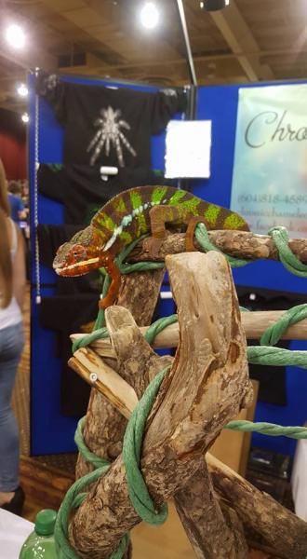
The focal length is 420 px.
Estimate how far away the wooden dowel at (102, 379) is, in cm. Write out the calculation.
Edges: (74, 352), (134, 407)
Actual span: about 10.0 cm
Span in pixels = sqrt((134 - 74)^2 + (407 - 352)^2) = 81 px
Depth = focal length * actual span / span in pixels = 420 * 10.0 / 81 = 51.9 cm
